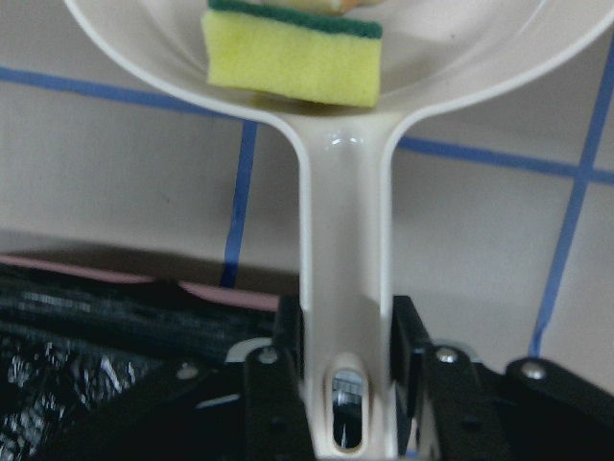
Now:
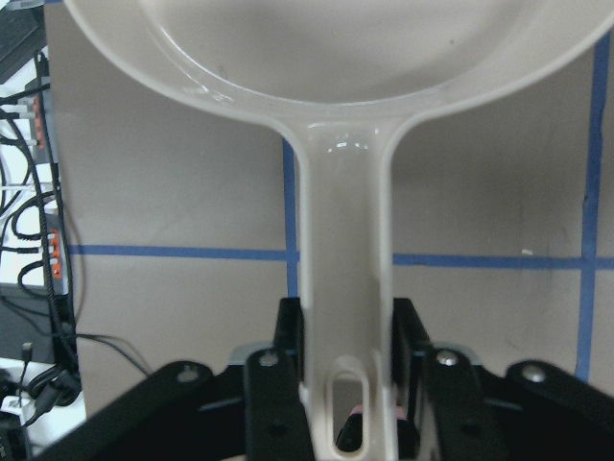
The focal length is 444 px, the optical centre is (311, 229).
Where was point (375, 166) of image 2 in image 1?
moved
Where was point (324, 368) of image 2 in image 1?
moved
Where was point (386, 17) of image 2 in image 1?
out of view
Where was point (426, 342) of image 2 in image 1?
on the gripper
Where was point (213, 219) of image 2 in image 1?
out of view
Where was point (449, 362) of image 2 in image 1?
on the gripper
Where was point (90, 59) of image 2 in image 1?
out of view
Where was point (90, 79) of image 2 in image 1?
out of view
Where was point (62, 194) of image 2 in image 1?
out of view
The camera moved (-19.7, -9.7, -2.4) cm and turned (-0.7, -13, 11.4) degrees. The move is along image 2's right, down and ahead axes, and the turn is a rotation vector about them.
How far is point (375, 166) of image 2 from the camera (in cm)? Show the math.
Match in image 1: it moved, so can't triangulate
Depth by eye ~ 15.0 cm
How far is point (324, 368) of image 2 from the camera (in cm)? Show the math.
Match in image 1: it moved, so can't triangulate
Depth by eye ~ 14.9 cm
